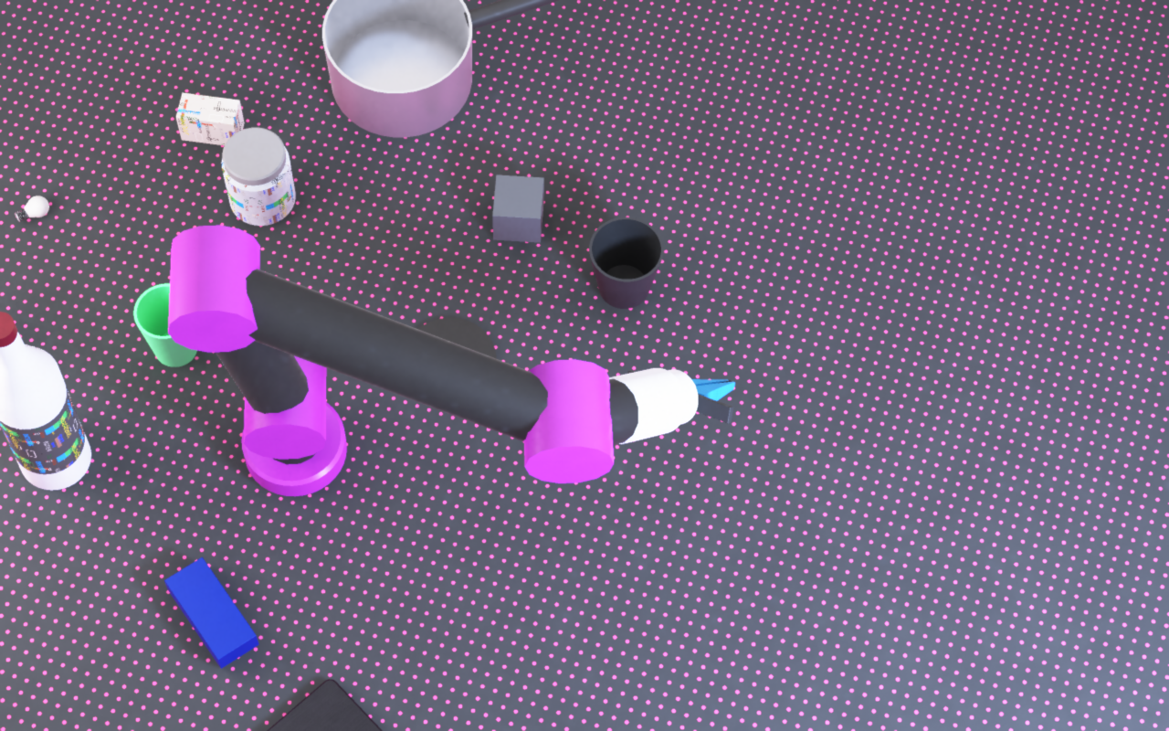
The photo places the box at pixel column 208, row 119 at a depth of 2.7 metres.
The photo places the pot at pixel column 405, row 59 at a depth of 2.8 metres.
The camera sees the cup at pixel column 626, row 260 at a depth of 2.6 metres.
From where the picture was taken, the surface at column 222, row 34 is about 2.8 metres away.
